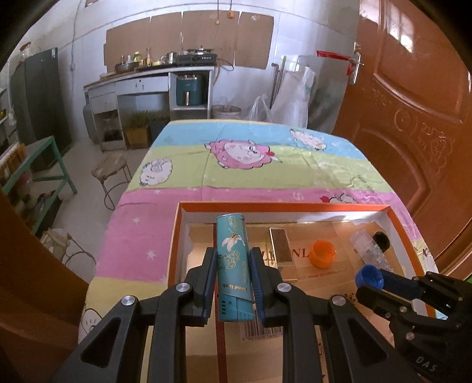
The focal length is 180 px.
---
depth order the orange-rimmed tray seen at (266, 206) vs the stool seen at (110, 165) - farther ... the stool
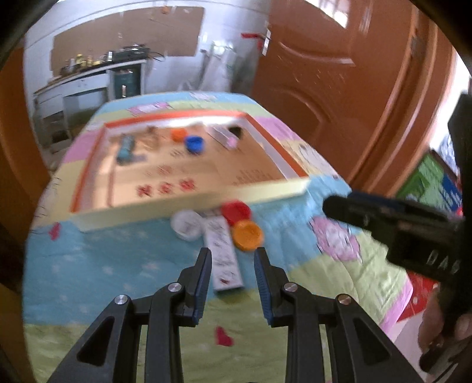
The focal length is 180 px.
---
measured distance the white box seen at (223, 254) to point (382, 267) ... 9.2 inches
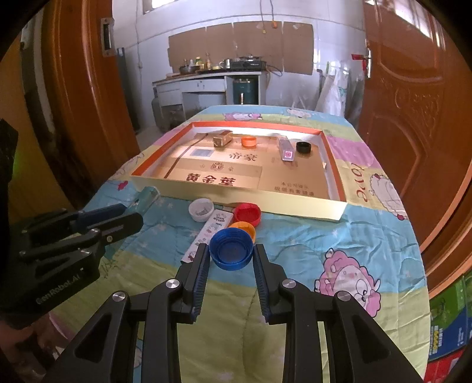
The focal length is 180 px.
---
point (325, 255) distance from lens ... 6.5 inches
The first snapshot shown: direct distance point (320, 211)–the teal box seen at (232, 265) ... 5.3 inches
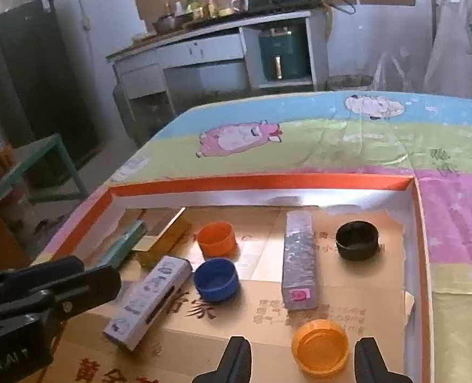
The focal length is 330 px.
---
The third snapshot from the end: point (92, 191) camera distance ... 7.1 inches
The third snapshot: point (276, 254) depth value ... 6.9 inches
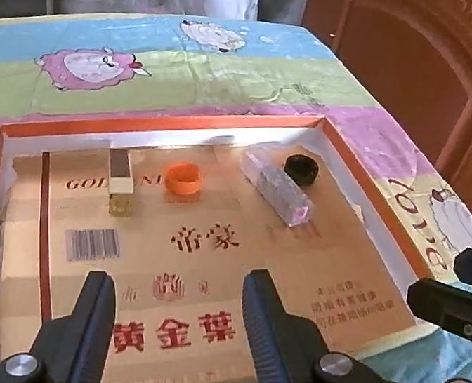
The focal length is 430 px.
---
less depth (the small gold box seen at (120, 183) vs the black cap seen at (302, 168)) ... the small gold box
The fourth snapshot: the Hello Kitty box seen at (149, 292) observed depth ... 8.6 inches
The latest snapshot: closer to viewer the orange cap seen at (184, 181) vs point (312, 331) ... point (312, 331)
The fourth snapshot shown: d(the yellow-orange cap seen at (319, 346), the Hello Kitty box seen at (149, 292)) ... 4.8 inches
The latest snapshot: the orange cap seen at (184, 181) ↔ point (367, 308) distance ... 6.9 inches
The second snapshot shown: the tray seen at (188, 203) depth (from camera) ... 7.2 inches
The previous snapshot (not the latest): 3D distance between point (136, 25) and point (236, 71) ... 38.2 inches
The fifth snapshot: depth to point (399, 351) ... 10.7 inches
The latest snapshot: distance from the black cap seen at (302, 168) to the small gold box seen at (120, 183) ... 6.3 inches
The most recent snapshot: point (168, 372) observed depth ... 9.2 inches
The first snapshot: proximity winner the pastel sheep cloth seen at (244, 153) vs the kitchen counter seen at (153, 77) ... the pastel sheep cloth
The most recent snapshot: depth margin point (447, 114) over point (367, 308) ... 16.6 inches
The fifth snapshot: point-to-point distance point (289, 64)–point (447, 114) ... 13.8 inches
